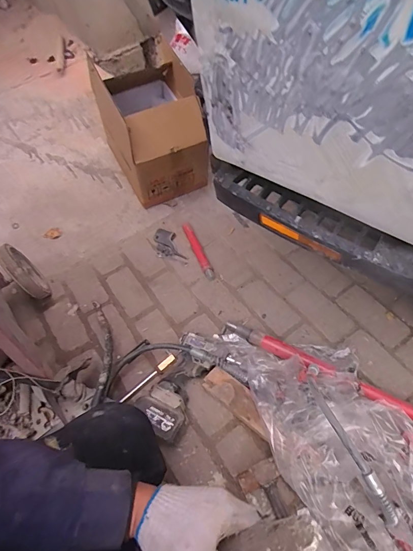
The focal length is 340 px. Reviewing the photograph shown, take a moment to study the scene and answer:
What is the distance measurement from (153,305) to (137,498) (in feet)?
2.227

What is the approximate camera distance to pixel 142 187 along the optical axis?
3.705ft

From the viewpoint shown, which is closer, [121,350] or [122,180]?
[121,350]

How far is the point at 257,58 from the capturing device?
1.323 feet

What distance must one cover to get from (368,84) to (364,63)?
20 millimetres

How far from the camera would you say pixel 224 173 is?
0.616m

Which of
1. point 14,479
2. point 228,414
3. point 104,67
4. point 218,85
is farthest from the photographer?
point 104,67

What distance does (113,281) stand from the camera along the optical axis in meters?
1.081

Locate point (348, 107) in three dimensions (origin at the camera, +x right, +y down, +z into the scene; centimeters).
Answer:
(15.4, -18.2, 36.7)

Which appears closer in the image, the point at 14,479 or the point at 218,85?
the point at 14,479

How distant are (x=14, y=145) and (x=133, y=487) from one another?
141.7 cm

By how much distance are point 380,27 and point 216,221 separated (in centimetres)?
89.5

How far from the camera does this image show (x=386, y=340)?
86.3 centimetres

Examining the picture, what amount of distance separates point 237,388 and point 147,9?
1.629 m

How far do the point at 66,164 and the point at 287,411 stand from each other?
1.162m

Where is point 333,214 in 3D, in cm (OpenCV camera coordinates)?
(19.4, -9.3, 51.5)

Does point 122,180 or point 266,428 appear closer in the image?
point 266,428

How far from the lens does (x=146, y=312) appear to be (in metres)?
1.006

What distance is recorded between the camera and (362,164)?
40.6 centimetres

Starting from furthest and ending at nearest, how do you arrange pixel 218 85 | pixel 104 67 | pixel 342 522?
pixel 104 67 → pixel 342 522 → pixel 218 85

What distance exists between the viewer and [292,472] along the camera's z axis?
67.8 centimetres

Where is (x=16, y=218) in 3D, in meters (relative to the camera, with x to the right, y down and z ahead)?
(-0.672, -0.203, 1.232)

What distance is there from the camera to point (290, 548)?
29.0cm
